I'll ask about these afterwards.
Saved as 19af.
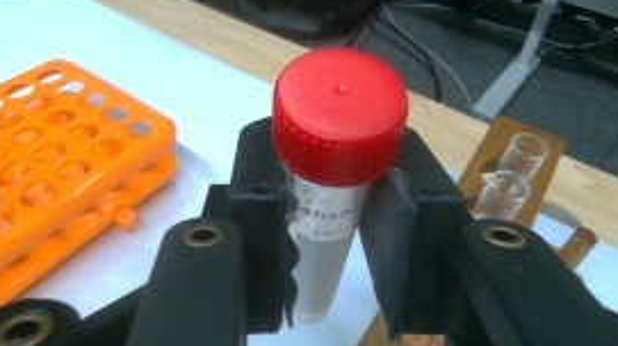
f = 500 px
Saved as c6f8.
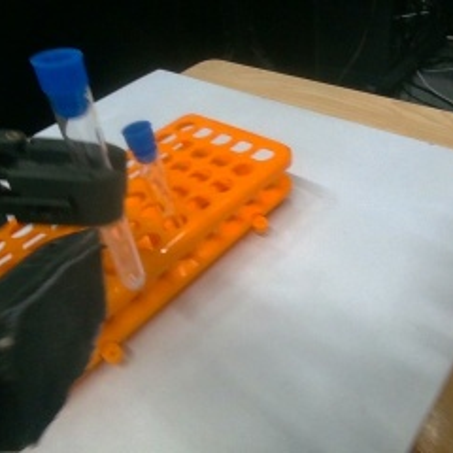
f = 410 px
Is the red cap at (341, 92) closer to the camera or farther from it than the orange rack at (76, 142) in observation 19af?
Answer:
Closer.
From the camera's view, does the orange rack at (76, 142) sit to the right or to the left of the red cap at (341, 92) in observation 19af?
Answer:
Left.
